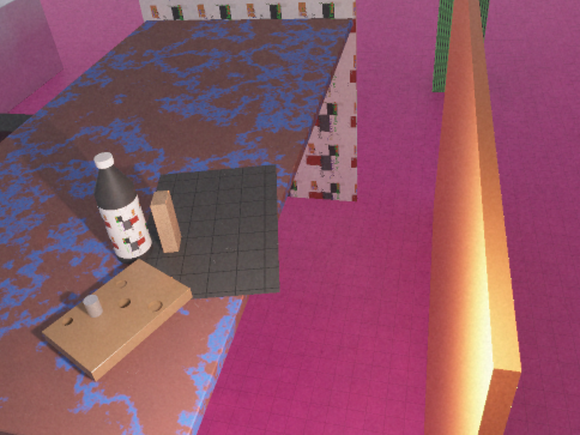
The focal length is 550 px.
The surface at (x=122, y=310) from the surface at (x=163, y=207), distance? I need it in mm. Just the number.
189
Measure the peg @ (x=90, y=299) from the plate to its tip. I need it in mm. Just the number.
29
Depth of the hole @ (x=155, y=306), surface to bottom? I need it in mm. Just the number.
8
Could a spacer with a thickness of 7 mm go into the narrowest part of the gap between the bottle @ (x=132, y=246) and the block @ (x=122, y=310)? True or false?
true
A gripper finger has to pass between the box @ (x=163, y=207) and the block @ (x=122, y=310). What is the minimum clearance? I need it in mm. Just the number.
49
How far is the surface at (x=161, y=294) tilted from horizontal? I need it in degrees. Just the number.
1
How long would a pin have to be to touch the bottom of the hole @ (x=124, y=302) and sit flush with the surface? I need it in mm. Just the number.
15
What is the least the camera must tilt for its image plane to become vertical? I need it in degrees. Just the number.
39
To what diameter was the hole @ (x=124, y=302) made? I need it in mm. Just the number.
22
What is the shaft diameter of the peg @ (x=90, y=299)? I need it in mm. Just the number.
23
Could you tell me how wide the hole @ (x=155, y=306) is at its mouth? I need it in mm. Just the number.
25
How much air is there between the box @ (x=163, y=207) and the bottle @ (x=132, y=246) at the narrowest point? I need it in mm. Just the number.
23
